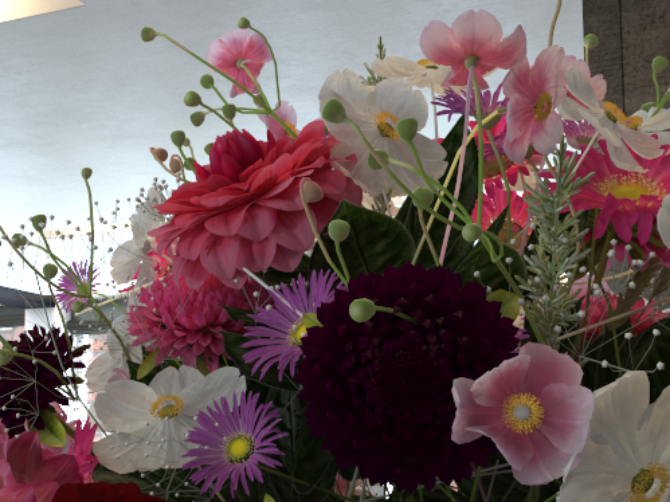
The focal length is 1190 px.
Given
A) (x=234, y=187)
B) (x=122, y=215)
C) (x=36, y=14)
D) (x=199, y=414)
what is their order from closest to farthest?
(x=199, y=414), (x=234, y=187), (x=36, y=14), (x=122, y=215)

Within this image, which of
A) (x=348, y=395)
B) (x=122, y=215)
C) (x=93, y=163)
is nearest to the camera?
(x=348, y=395)

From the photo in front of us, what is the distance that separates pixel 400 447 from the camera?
1.27 ft

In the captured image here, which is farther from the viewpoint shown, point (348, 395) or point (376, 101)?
point (376, 101)

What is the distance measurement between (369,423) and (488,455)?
0.04m

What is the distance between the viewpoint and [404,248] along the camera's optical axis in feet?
1.66

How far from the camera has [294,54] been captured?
17.0 ft

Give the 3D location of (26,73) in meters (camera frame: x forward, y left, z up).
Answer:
(5.33, 1.40, 0.81)

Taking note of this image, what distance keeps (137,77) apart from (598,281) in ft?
16.5

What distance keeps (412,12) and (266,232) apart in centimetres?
439

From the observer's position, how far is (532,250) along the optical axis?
19.0 inches

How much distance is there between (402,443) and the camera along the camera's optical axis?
386 millimetres

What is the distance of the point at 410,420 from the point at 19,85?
5387 millimetres

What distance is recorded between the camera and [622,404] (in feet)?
1.20

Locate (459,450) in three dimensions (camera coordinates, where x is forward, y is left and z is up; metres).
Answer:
(0.39, -0.04, -0.07)

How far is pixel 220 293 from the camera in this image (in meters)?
0.54

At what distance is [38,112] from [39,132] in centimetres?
37

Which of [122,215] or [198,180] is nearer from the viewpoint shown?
[198,180]

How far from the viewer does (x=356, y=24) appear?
16.0 feet

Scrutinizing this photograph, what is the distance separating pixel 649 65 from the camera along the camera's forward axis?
3.46m

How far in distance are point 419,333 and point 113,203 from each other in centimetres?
779

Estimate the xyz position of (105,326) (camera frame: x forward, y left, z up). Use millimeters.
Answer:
(12489, 2440, -804)
